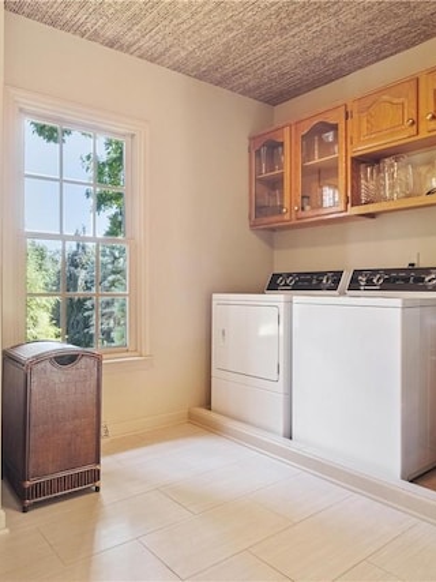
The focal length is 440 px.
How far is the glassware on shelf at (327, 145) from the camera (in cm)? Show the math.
Edge pixels: (327, 131), (327, 157)
True size ~ 18.9 cm
Size in the image = 157 - 131 = 26 px
Distance = focal length * true size / size in the image = 440 * 18.9 / 26 = 319.8 cm
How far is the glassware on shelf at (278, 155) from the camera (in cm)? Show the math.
Edge pixels: (279, 143), (279, 169)
True size ~ 21.6 cm
Size in the image = 169 - 143 = 26 px
Distance = focal length * true size / size in the image = 440 * 21.6 / 26 = 365.5 cm
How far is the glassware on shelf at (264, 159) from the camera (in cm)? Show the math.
Edge pixels: (264, 145), (263, 174)
True size ~ 24.2 cm
Size in the image = sqrt((264 - 263)**2 + (174 - 145)**2) = 29 px
Distance = focal length * true size / size in the image = 440 * 24.2 / 29 = 367.2 cm
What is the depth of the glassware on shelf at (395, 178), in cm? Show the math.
Edge pixels: (396, 156), (396, 200)
True size ~ 28.8 cm
Size in the image = 200 - 156 = 44 px
Distance = focal length * true size / size in the image = 440 * 28.8 / 44 = 288.0 cm
